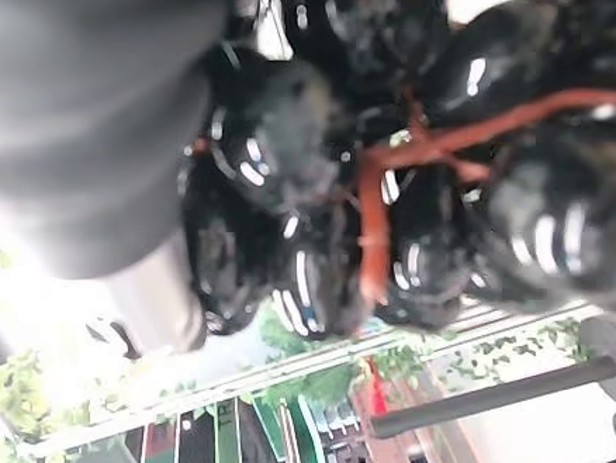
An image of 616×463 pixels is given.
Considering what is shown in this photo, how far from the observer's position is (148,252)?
69 millimetres

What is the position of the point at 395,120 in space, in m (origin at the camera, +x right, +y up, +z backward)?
(0.015, 0.019, -0.081)

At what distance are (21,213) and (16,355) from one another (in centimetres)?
102.9

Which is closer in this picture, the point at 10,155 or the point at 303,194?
the point at 10,155

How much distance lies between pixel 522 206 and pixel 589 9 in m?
0.03

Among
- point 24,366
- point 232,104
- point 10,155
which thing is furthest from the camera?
point 24,366

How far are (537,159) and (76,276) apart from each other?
0.233 ft

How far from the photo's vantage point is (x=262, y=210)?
8.2 centimetres

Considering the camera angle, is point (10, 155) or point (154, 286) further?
point (154, 286)

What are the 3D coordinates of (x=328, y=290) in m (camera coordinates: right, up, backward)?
(0.004, -0.011, -0.081)

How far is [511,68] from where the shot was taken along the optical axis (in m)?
0.07

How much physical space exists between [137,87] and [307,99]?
0.03 m

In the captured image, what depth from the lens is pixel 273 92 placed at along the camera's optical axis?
0.07 meters

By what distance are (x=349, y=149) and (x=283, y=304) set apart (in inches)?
1.24

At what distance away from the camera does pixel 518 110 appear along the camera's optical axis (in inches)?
2.94

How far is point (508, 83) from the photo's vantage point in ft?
0.24

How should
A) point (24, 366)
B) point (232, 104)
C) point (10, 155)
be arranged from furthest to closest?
point (24, 366), point (232, 104), point (10, 155)

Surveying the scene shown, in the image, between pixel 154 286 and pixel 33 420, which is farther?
pixel 33 420

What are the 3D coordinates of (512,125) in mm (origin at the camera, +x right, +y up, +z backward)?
(31, 16, -75)

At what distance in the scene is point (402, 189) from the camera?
81 mm

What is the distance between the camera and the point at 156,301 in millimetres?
75

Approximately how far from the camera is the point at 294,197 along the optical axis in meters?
0.08

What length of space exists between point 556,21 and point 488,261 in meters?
0.04
